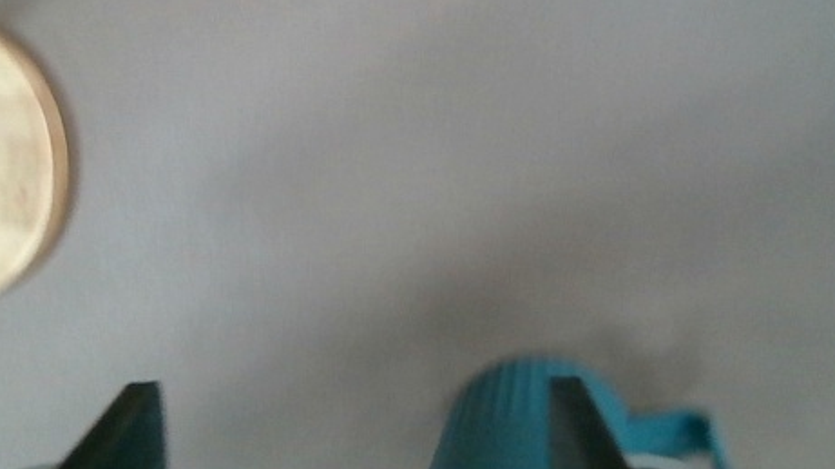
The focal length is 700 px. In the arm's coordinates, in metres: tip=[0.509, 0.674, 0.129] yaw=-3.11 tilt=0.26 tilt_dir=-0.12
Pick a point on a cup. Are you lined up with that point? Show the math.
Cup: pixel (499, 464)
Going straight down, the gripper lands at: (453, 260)
Error right in the picture ≈ 0.028 m
Error up in the picture ≈ -0.039 m
Picture right, in the arm's axes = (cos(yaw), sin(yaw)) = (cos(-3.11), sin(-3.11)) = (-1.000, -0.032)
Picture up, in the arm's axes = (-sin(yaw), cos(yaw)) = (0.032, -1.000)
Move = error right × picture right + error up × picture up = 0.028 × (-1.000, -0.032) + (-0.039) × (0.032, -1.000) = (-0.029, 0.038) m
New position = tip + move = (0.509, 0.674) + (-0.029, 0.038) = (0.480, 0.712) m
Distance to move = √((-0.029)² + 0.038²) = 0.048 m
Lined up (within 0.02 m)? 0.048 ≥ 0.02, so no
